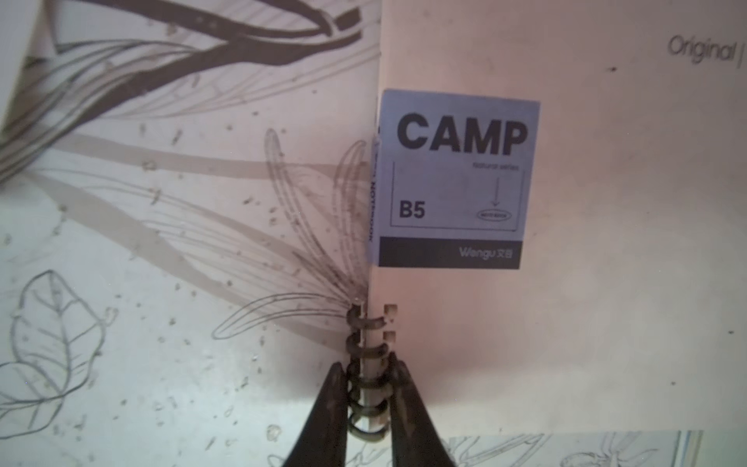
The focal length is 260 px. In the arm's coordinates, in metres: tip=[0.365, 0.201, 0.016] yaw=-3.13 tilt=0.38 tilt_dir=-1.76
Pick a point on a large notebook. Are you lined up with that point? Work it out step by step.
Large notebook: pixel (606, 243)
Spot straight below the gripper: (368, 379)
Offset right in the picture ≈ 0.093 m
Offset up in the picture ≈ 0.046 m
Picture right, in the arm's axes = (cos(yaw), sin(yaw)) = (cos(-3.13), sin(-3.13)) = (-1.000, -0.012)
Picture up, in the arm's axes = (-sin(yaw), cos(yaw)) = (0.012, -1.000)
Move = offset right · picture right + offset up · picture up = 0.093 · (-1.000, -0.012) + 0.046 · (0.012, -1.000) = (-0.092, -0.047) m
New position = tip + move = (0.365, 0.201) + (-0.092, -0.047) = (0.273, 0.154) m
Distance to move = √((-0.092)² + (-0.047)²) = 0.103 m
Lined up (within 0.02 m)? 0.103 ≥ 0.02, so no
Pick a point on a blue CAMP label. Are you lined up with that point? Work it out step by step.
Blue CAMP label: pixel (456, 178)
Spot straight below the gripper: (368, 379)
Offset right in the picture ≈ 0.031 m
Offset up in the picture ≈ 0.068 m
Picture right, in the arm's axes = (cos(yaw), sin(yaw)) = (cos(-3.13), sin(-3.13)) = (-1.000, -0.012)
Picture up, in the arm's axes = (-sin(yaw), cos(yaw)) = (0.012, -1.000)
Move = offset right · picture right + offset up · picture up = 0.031 · (-1.000, -0.012) + 0.068 · (0.012, -1.000) = (-0.030, -0.068) m
New position = tip + move = (0.365, 0.201) + (-0.030, -0.068) = (0.335, 0.133) m
Distance to move = √((-0.030)² + (-0.068)²) = 0.074 m
Lined up (within 0.02 m)? 0.074 ≥ 0.02, so no
